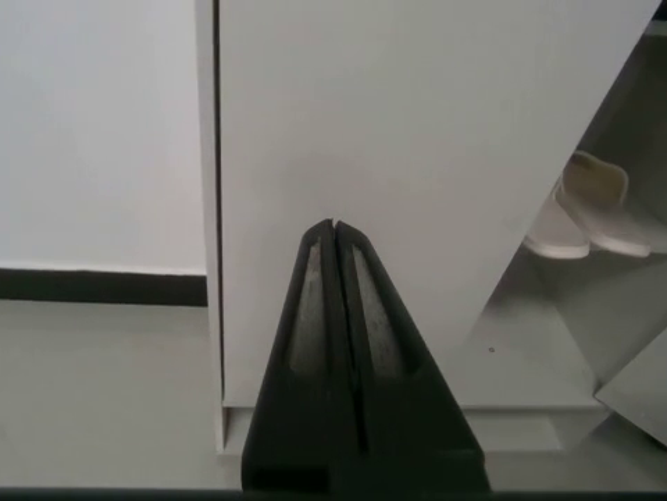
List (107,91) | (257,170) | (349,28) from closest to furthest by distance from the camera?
1. (349,28)
2. (257,170)
3. (107,91)

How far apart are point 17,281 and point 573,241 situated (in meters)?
0.813

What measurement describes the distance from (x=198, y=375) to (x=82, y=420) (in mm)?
174

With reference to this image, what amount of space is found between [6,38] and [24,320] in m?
0.456

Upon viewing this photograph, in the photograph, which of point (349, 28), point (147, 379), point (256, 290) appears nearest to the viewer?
point (349, 28)

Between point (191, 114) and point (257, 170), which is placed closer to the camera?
point (257, 170)

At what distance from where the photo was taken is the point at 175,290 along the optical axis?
30.35 inches

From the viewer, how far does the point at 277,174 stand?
29.7 cm

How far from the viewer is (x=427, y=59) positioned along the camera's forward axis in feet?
0.858

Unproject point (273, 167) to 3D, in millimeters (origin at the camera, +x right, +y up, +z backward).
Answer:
(-40, 53, -292)

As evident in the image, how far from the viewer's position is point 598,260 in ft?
2.133

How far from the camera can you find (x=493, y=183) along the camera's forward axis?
332mm

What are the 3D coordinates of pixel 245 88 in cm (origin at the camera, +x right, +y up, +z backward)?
(-5.0, 9.1, -25.4)

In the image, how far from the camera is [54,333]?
2.355 ft

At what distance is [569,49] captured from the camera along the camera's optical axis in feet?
0.895

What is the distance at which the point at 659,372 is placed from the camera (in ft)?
1.788

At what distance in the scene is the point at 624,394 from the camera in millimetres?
586

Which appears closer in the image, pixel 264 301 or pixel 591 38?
pixel 591 38

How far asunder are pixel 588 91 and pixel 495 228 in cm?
11.3

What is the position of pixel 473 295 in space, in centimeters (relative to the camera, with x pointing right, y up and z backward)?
(12.4, -4.1, -41.9)

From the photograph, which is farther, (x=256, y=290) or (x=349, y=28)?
(x=256, y=290)

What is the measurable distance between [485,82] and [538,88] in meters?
0.035

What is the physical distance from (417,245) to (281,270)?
4.27 inches
